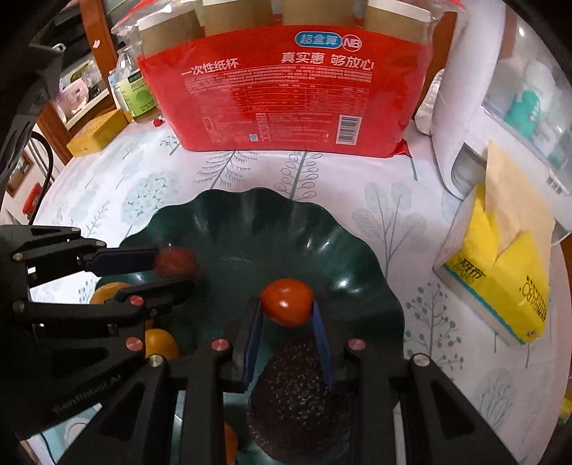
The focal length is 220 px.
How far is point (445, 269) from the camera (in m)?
0.141
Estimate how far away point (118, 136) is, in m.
0.317
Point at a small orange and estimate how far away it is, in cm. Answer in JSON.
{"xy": [159, 343], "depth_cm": 10.9}
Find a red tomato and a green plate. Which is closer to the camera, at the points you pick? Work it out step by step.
Red tomato: at (286, 299), depth ≈ 10.9 cm
Green plate: at (253, 238), depth ≈ 16.7 cm
Comparison: 10.9 < 16.7
Answer: red tomato
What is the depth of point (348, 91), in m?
0.148
